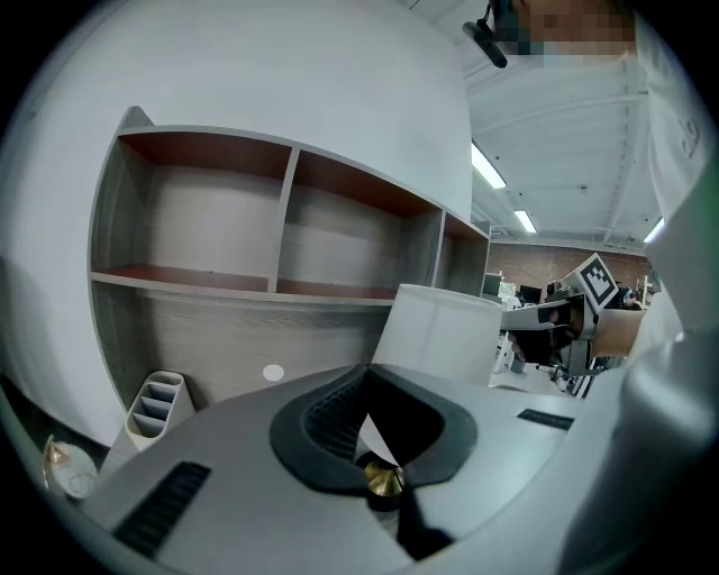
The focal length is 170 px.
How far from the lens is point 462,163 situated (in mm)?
541

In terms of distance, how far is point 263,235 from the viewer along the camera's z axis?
0.300 m

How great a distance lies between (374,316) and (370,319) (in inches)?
0.62

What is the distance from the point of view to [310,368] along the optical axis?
0.403 meters

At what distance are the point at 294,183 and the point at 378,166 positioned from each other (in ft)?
0.726

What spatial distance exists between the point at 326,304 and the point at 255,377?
25.4 cm

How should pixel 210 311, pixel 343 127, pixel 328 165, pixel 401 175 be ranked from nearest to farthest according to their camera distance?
pixel 328 165, pixel 210 311, pixel 343 127, pixel 401 175

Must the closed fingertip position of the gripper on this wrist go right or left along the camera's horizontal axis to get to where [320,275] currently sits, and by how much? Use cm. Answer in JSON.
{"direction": "left", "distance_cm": 10.0}

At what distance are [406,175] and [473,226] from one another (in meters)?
0.241

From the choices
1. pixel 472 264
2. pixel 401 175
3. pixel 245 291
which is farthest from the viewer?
pixel 472 264

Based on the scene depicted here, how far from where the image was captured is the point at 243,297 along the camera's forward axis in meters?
0.198

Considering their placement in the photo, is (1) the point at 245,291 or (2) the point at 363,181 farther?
(2) the point at 363,181

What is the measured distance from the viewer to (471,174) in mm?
576

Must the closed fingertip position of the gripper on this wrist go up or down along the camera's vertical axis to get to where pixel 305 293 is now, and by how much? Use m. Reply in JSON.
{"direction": "up", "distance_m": 0.040}

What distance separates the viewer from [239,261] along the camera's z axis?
0.290 meters

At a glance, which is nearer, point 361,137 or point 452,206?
point 361,137

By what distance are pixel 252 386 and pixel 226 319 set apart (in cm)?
18.6

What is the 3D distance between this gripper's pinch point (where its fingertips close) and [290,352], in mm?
335

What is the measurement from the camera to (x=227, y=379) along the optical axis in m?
0.311

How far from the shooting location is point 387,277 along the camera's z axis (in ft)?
1.525

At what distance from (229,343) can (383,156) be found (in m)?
0.593

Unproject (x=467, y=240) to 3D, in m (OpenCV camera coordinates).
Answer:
(0.374, -0.155, 0.528)

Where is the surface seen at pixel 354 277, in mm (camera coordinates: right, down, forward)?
(-17, -18, 420)

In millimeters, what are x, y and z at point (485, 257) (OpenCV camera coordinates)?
(402, -88, 473)

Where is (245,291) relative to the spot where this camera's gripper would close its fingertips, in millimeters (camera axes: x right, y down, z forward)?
(-161, -45, 89)

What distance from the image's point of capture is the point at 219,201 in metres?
0.250

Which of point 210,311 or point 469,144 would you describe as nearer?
point 210,311
